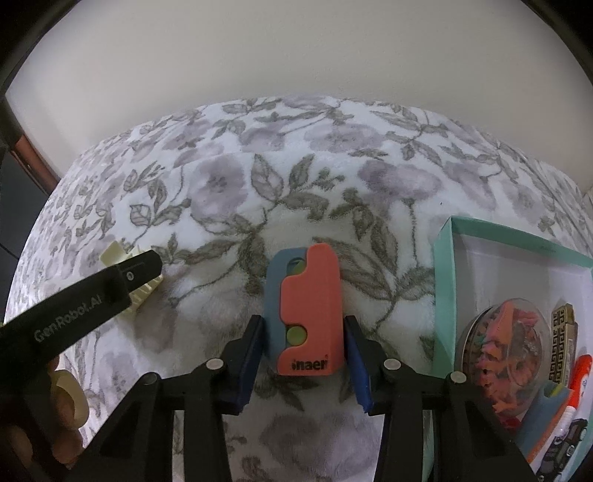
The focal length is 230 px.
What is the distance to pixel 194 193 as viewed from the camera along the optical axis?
18.6 cm

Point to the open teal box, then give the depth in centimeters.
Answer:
(444, 281), 10.9 centimeters

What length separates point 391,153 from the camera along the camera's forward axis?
0.180 metres

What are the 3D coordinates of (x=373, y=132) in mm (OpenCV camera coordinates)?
(74, -131, 197)

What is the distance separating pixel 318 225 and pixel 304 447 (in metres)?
0.141

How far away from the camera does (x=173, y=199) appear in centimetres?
18.9

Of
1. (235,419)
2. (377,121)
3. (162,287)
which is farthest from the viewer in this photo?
(377,121)

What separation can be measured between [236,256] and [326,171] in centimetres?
9.6

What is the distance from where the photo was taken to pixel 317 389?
0.360ft

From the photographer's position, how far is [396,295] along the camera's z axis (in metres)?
0.127

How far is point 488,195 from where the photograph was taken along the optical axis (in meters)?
0.150

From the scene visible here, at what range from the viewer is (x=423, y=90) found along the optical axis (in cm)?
20.2

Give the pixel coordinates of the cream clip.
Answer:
(145, 289)

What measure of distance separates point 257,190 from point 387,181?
0.343 feet

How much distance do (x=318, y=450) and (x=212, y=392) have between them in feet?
0.251

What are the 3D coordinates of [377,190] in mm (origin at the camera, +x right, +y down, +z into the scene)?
(58, -54, 161)

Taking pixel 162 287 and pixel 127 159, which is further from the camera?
pixel 127 159

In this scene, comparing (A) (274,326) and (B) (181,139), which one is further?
(B) (181,139)

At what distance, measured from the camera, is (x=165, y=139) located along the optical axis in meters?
0.256
